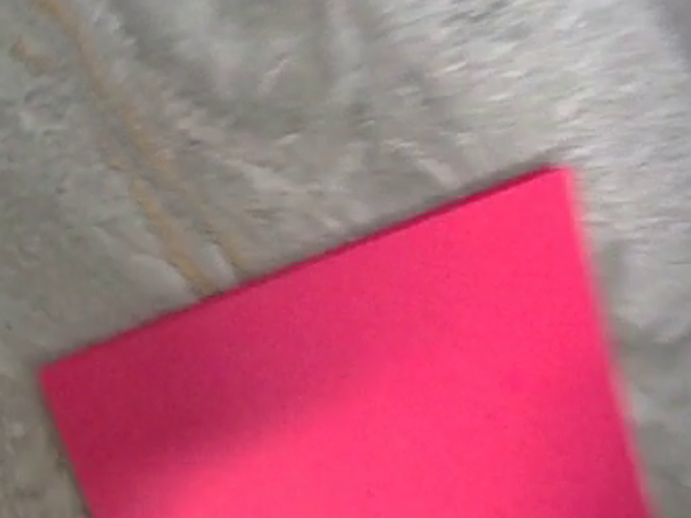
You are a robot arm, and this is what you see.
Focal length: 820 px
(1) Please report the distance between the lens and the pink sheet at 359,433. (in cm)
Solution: about 12.8 cm
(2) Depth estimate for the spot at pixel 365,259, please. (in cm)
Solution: about 12.6 cm
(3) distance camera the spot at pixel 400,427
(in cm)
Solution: about 13.2 cm
